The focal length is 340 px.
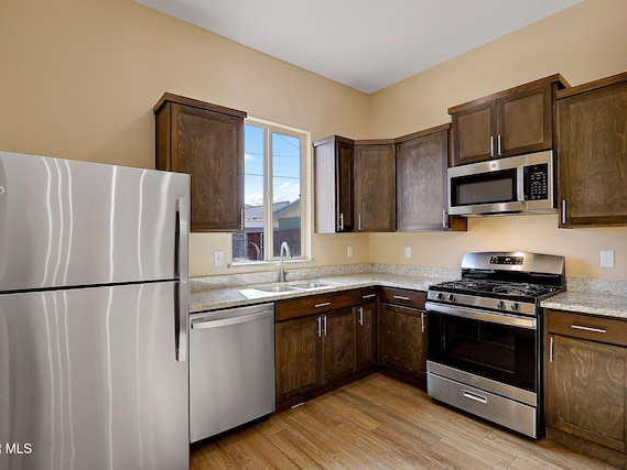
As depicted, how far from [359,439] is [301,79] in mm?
3305

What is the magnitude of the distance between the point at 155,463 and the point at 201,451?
0.37 meters

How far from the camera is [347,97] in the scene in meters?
4.03

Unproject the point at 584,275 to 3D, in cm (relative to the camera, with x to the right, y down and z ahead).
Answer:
(207, 31, 264)

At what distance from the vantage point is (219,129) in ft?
8.40

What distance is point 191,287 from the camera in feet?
8.87

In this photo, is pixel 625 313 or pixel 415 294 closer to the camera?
pixel 625 313

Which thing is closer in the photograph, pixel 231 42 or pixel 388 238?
pixel 231 42

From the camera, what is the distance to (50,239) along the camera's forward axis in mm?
1533

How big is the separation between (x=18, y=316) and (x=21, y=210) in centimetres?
46

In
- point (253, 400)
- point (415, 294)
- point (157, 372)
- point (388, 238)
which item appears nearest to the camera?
point (157, 372)

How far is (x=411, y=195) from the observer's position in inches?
134

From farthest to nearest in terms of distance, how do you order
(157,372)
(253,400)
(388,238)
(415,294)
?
(388,238)
(415,294)
(253,400)
(157,372)

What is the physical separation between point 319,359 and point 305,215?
1.52m

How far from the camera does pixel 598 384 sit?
2.07m

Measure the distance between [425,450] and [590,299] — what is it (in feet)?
4.88

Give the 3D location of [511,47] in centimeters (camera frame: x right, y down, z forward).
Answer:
(174, -165, 303)

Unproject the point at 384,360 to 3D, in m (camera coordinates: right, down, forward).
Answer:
(0.68, 1.22, 3.31)

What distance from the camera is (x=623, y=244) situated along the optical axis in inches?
97.0

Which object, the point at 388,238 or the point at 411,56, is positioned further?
the point at 388,238

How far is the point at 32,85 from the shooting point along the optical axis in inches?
84.1

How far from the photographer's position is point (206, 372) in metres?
2.19

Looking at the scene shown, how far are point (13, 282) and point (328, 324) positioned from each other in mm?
2123
